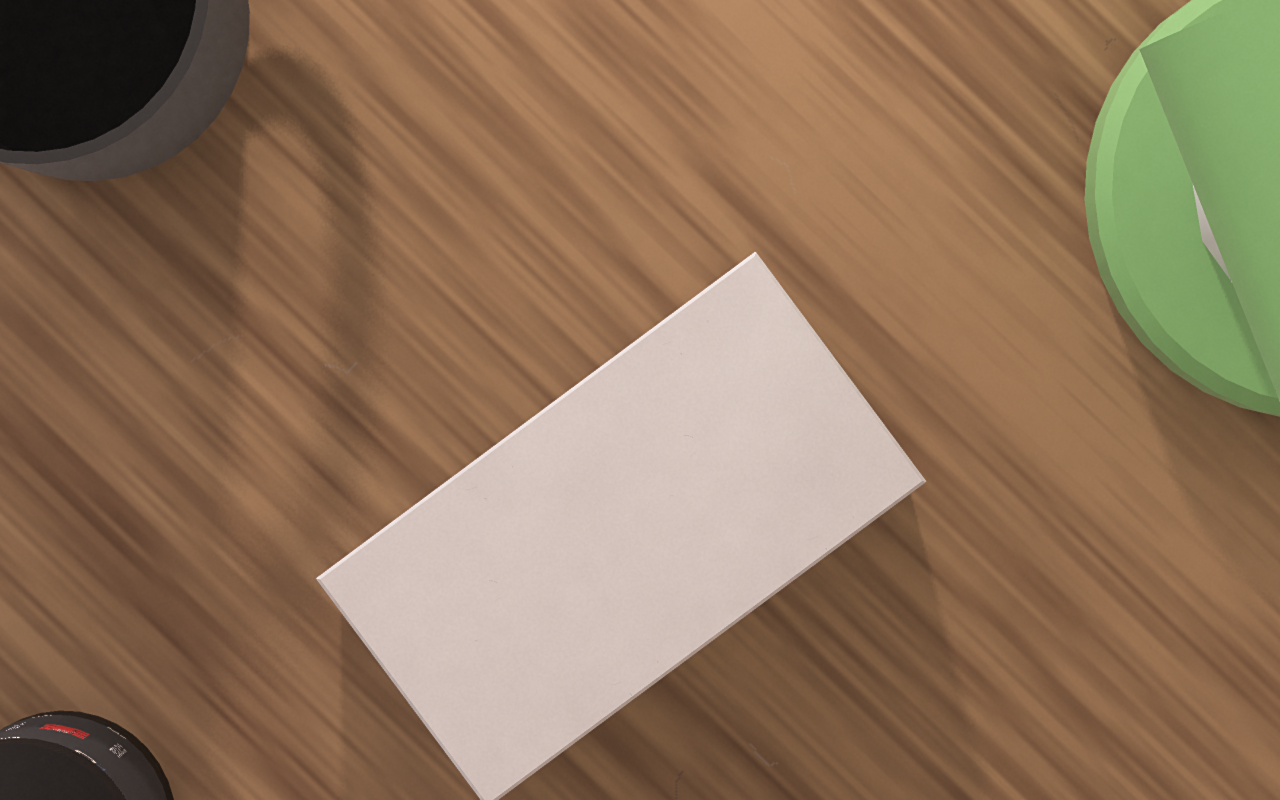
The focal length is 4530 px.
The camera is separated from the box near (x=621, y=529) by 1.115 m.
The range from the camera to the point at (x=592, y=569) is 1.115 m.
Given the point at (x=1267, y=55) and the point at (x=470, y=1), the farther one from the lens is the point at (x=470, y=1).
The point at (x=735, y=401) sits 1.114 m from the camera.
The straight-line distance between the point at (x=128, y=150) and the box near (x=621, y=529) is 0.155 m.
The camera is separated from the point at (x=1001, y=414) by 1.206 m.
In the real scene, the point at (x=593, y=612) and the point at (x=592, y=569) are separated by 0.011 m, point to point.
